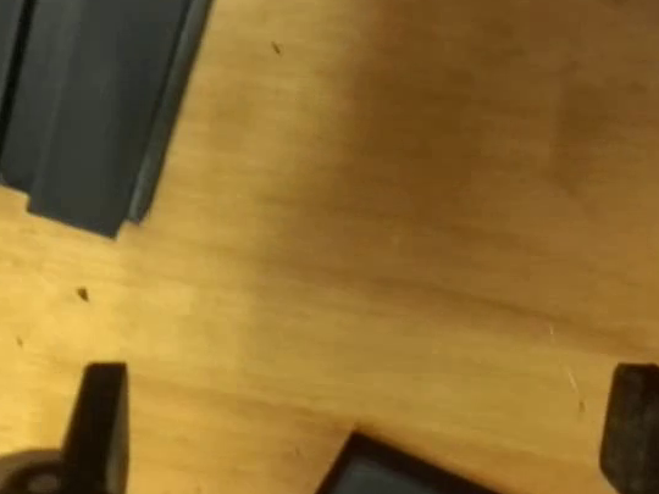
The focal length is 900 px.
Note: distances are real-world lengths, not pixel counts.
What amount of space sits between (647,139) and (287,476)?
0.487 feet

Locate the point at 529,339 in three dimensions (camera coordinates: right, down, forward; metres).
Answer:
(0.059, 0.028, 0.280)

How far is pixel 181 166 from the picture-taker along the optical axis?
0.850 ft

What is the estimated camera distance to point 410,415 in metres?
0.288

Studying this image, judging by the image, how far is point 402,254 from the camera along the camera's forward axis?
270 millimetres

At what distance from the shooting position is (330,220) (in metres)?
0.266

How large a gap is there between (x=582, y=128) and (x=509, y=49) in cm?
3.1

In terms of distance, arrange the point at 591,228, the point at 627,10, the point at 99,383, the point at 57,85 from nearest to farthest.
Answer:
the point at 99,383 < the point at 57,85 < the point at 627,10 < the point at 591,228

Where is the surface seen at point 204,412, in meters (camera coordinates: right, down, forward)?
(-0.041, 0.054, 0.287)

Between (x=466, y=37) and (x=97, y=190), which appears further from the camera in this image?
(x=466, y=37)

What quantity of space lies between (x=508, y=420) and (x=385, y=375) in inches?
1.62

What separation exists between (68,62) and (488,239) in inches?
5.16

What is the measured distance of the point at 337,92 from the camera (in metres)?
0.254

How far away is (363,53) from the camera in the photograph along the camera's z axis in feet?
0.821

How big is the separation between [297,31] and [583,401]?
0.143m

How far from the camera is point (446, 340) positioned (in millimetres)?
279

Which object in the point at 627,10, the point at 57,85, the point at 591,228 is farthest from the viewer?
the point at 591,228

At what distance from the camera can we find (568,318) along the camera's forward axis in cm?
27.8

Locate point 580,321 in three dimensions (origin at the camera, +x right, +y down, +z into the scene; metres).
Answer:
(0.073, 0.022, 0.278)

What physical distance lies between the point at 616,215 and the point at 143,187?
0.134m

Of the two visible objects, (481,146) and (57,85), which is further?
(481,146)

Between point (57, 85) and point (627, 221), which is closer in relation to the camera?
point (57, 85)

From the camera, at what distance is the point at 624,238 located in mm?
270
